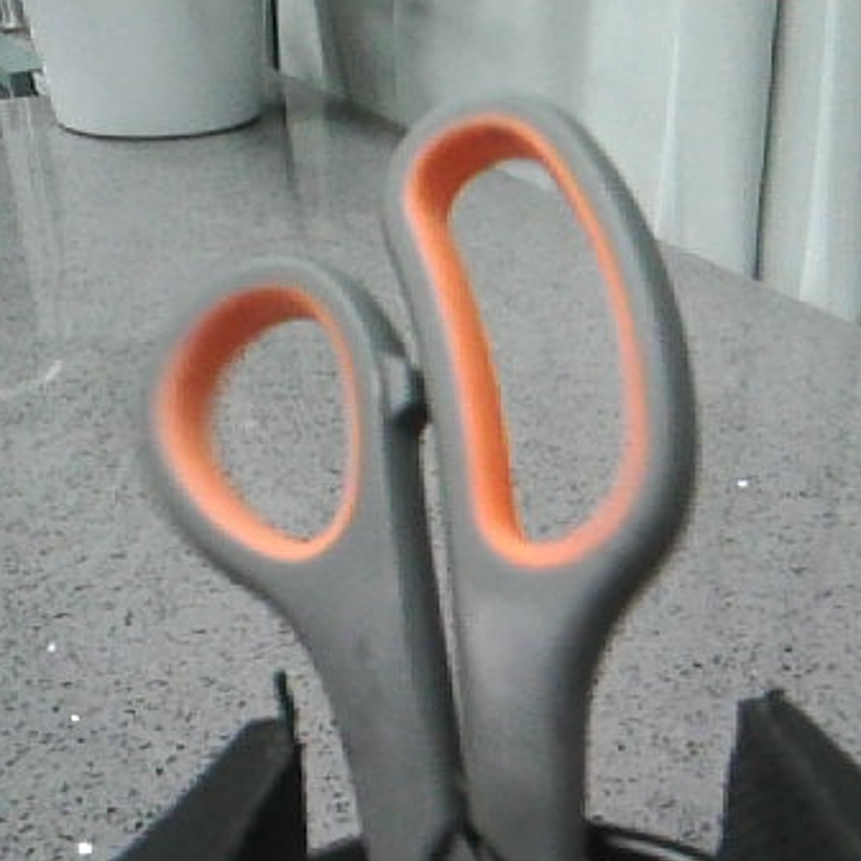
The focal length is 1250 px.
how much further forward from the jaw tips to the scissors
Measure in cm. A rough figure will do. Spell it out.
Two centimetres
